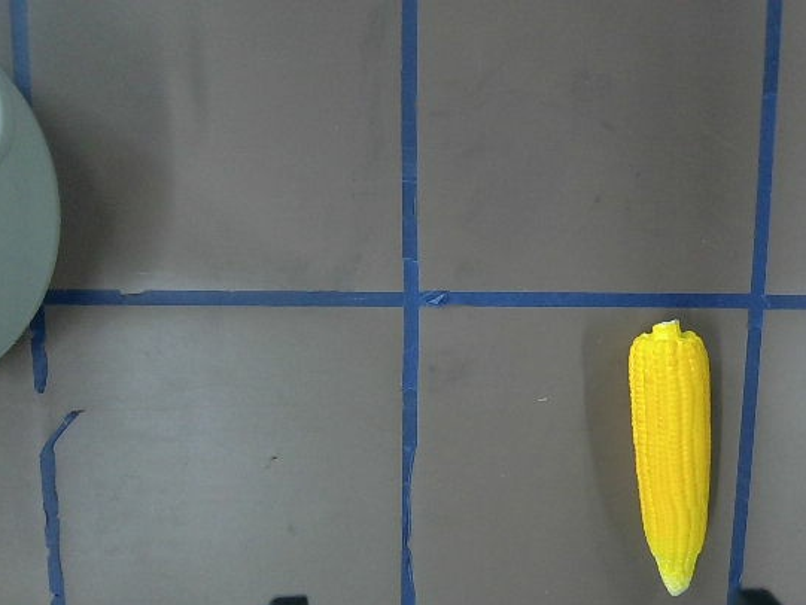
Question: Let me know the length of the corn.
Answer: 18.5 cm

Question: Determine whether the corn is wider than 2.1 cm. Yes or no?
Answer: yes

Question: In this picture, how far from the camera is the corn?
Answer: 43.1 cm

